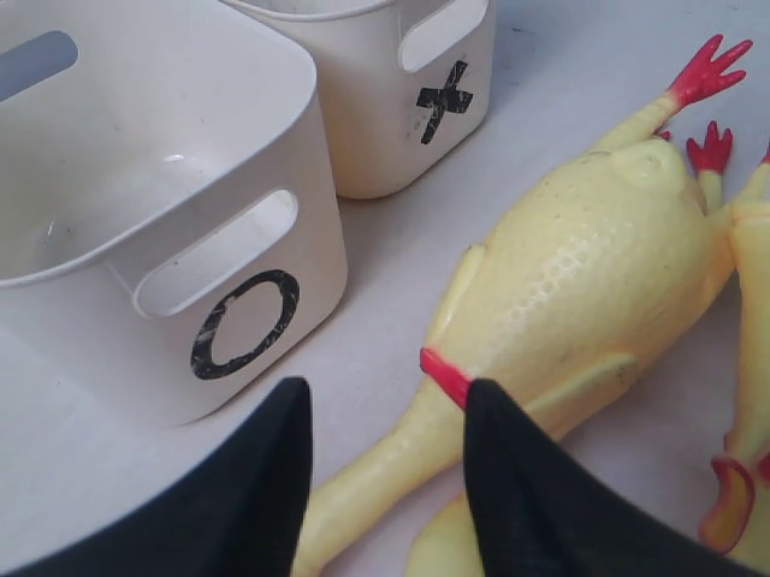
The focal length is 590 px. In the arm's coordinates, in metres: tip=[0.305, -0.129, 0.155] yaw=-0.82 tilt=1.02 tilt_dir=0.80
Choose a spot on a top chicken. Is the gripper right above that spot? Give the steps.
Top chicken: pixel (590, 254)
Going straight down, the gripper lands at: (416, 561)
Error right in the picture: about 0.068 m
Error up in the picture: about 0.086 m
Picture right, in the arm's axes = (cos(yaw), sin(yaw)) = (cos(-0.82), sin(-0.82)) = (0.682, -0.731)
Picture up, in the arm's axes = (-sin(yaw), cos(yaw)) = (0.731, 0.682)
Move = error right * picture right + error up * picture up = 0.068 * (0.682, -0.731) + 0.086 * (0.731, 0.682) = (0.109, 0.009) m
New position = tip + move = (0.305, -0.129) + (0.109, 0.009) = (0.414, -0.120) m
Length of the move = sqrt(0.109^2 + 0.009^2) = 0.109 m
Lined up (within 0.02 m)? 0.109 >= 0.02, so no
